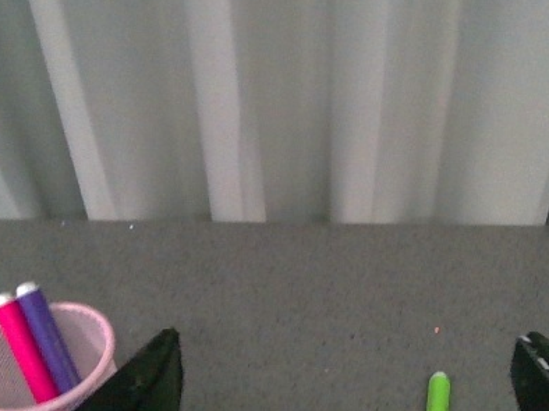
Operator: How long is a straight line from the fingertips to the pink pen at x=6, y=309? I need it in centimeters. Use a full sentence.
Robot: From the fingertips, the distance to the pink pen at x=6, y=309 comes to 27.5 cm.
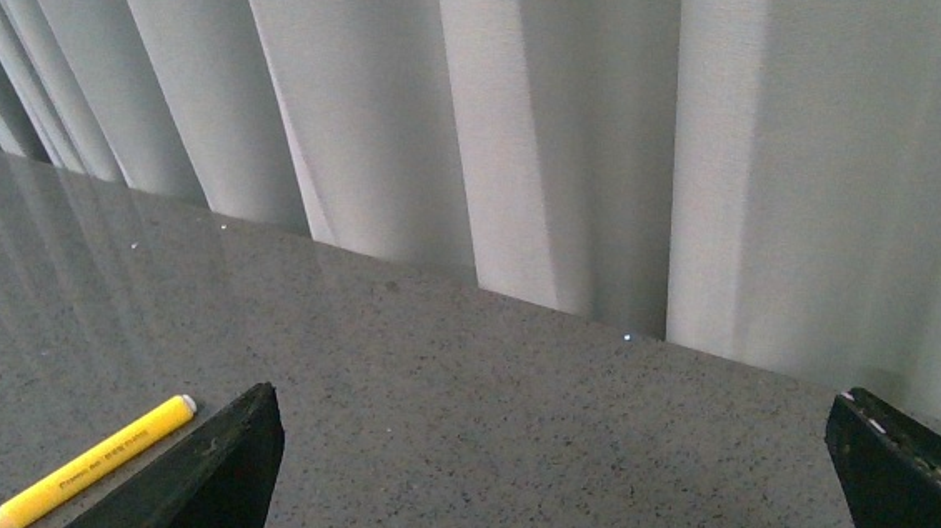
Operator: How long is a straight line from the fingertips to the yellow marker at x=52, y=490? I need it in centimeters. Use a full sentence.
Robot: From the fingertips, the distance to the yellow marker at x=52, y=490 comes to 34.1 cm.
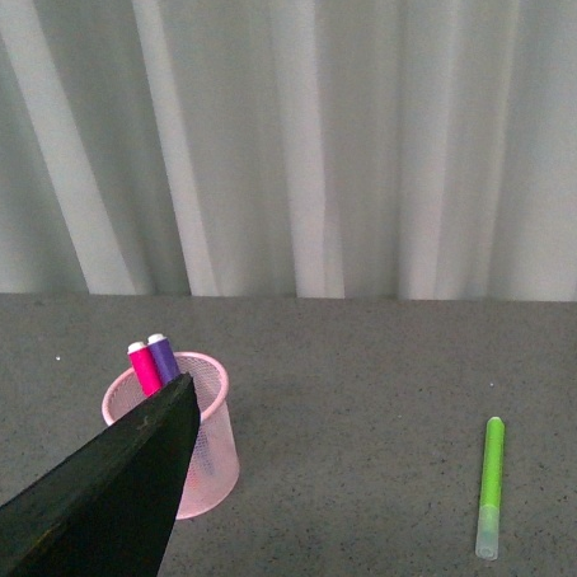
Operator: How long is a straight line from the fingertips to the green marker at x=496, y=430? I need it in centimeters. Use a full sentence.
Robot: From the fingertips, the distance to the green marker at x=496, y=430 comes to 38.1 cm.
